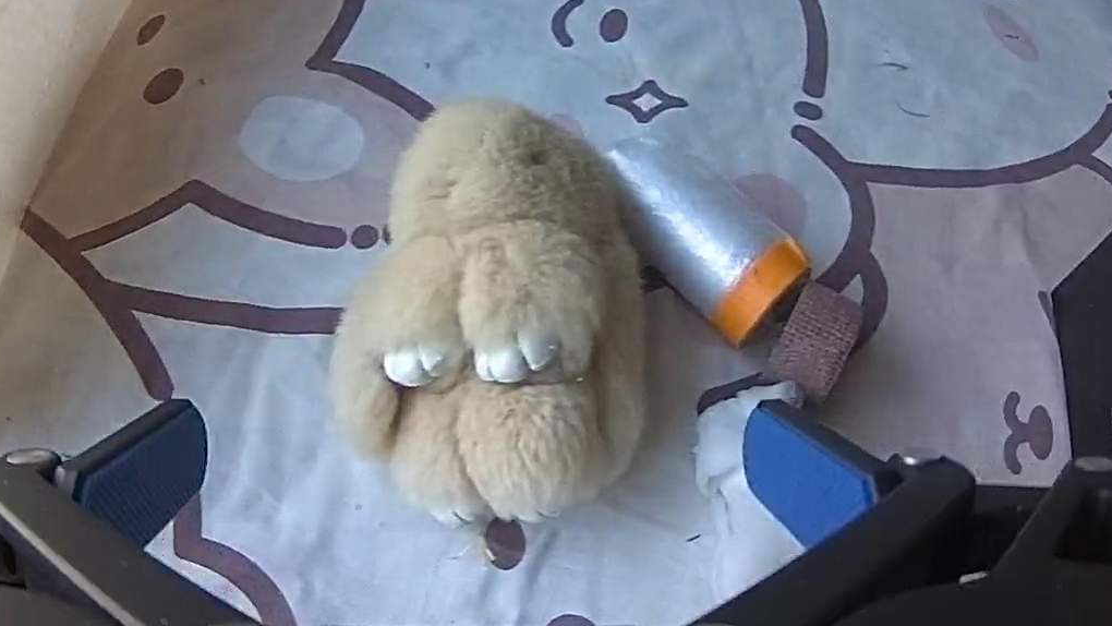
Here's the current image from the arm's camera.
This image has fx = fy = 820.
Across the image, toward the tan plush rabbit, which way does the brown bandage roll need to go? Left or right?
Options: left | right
left
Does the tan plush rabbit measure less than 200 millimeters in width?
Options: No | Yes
Yes
